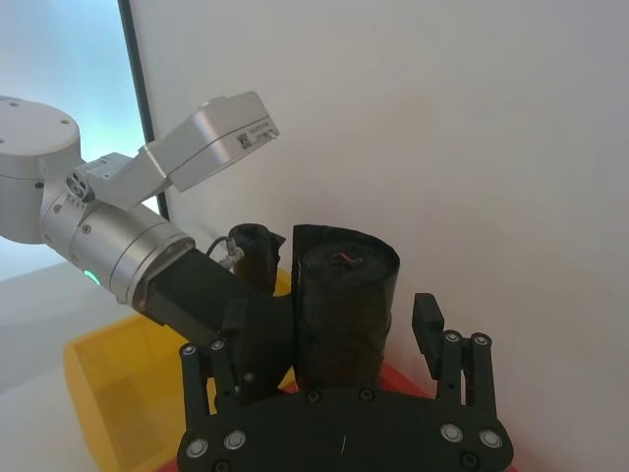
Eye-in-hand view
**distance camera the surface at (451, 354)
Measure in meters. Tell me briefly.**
The surface at (451, 354) sits 0.140 m from the camera.

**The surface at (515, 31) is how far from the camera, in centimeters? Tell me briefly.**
The depth of the surface at (515, 31) is 22.3 cm.

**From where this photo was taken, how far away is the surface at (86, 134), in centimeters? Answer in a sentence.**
From the lens, the surface at (86, 134) is about 83.9 cm away.

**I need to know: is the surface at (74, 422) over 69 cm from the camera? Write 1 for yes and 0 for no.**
0

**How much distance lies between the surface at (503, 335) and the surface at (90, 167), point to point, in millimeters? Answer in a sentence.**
A straight line from the surface at (503, 335) to the surface at (90, 167) would be 301 mm long.

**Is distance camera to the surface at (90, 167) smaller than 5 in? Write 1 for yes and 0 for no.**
0

